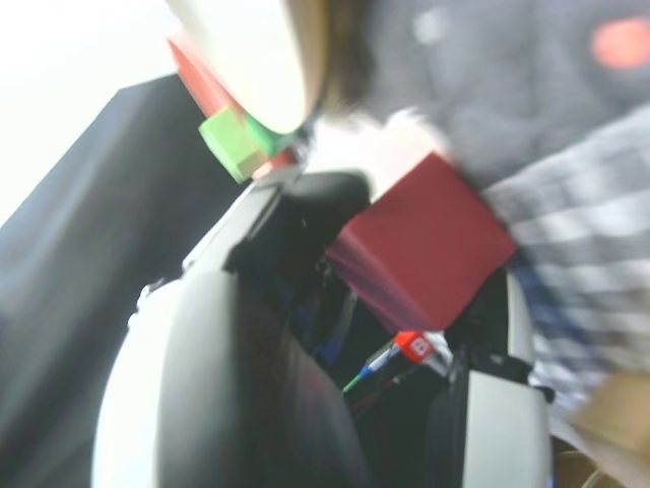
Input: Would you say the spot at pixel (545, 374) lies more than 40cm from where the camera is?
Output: No.
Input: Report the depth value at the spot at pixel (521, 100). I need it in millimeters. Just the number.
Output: 94
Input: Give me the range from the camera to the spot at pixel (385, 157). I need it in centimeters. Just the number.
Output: 18.2
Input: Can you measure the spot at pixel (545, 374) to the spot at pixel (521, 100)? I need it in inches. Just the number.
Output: 6.8
